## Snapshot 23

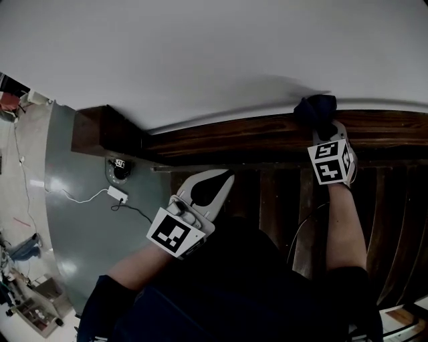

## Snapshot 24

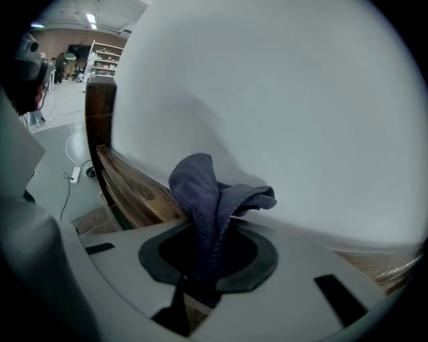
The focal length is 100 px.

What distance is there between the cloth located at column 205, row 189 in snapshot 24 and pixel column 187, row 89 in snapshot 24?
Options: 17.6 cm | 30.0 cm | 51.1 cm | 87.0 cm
17.6 cm
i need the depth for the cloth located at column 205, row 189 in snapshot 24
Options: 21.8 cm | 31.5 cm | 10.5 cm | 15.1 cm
10.5 cm
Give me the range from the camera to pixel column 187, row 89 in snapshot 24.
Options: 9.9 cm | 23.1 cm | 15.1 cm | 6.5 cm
15.1 cm
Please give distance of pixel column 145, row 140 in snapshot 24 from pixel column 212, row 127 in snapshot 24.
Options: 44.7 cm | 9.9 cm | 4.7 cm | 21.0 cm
21.0 cm
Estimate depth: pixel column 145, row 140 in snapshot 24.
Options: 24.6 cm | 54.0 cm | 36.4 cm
24.6 cm
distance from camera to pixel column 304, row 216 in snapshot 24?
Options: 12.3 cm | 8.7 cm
12.3 cm
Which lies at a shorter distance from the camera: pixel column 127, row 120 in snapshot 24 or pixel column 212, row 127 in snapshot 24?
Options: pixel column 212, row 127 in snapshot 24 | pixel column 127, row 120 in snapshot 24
pixel column 212, row 127 in snapshot 24
